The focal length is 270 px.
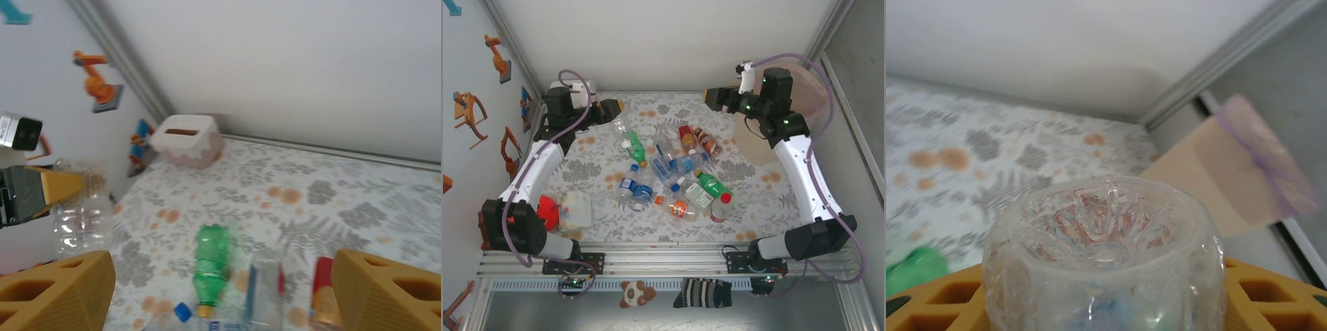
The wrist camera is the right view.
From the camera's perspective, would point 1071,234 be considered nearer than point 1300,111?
Yes

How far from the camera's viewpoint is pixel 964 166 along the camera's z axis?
1.325ft

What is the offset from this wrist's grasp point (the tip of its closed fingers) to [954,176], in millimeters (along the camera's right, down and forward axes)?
(-215, -20, 293)

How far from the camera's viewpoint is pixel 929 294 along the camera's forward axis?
0.065m

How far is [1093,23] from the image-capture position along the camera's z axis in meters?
0.529

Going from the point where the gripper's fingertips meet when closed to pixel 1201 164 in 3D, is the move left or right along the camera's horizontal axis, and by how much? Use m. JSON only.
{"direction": "right", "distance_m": 0.179}

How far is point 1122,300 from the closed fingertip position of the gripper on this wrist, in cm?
5.0

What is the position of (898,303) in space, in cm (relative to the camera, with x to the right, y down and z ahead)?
(-4.7, 3.2, 6.2)

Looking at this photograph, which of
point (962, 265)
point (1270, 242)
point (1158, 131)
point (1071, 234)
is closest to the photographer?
point (1071, 234)

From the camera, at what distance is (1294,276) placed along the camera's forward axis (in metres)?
0.751

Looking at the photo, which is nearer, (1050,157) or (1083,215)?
(1083,215)

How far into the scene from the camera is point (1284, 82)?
0.739 meters

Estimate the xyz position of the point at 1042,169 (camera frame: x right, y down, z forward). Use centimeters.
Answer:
(-11.3, 0.8, 50.6)

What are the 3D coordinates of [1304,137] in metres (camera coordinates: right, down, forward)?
(0.534, -0.077, 0.716)

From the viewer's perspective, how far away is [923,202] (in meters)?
0.342

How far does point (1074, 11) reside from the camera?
0.486 m

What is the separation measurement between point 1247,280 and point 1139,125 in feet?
2.969

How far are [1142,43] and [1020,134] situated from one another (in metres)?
0.361

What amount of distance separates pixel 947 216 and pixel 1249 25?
85.3 cm

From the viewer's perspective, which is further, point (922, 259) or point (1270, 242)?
point (1270, 242)

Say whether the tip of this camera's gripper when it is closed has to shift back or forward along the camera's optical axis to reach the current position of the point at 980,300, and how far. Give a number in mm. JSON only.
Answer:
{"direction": "back", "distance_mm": 31}

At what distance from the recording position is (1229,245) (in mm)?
860

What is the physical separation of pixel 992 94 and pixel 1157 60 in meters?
0.431

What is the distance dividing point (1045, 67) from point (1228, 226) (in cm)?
49.9

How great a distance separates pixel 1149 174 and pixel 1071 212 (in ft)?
1.700

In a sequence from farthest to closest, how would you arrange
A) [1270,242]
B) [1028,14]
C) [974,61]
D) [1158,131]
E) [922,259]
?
1. [1158,131]
2. [1270,242]
3. [974,61]
4. [1028,14]
5. [922,259]

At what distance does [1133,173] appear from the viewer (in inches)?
28.19
